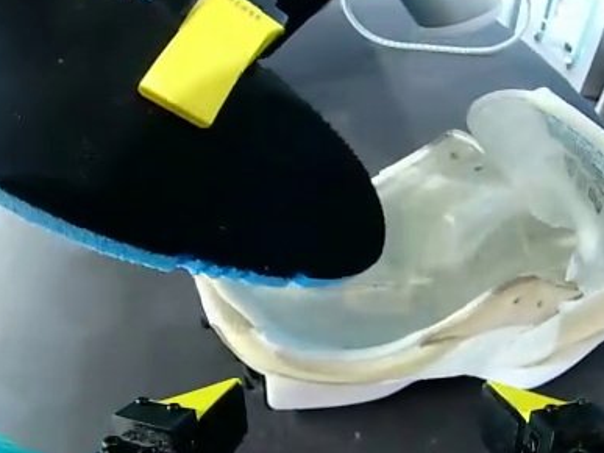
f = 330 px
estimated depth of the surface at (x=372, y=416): 0.166 m.
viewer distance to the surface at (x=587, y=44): 1.206 m.
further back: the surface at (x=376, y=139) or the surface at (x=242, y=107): The surface at (x=376, y=139).
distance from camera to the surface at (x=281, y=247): 0.072 m.
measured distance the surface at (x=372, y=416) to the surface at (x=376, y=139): 0.239 m.
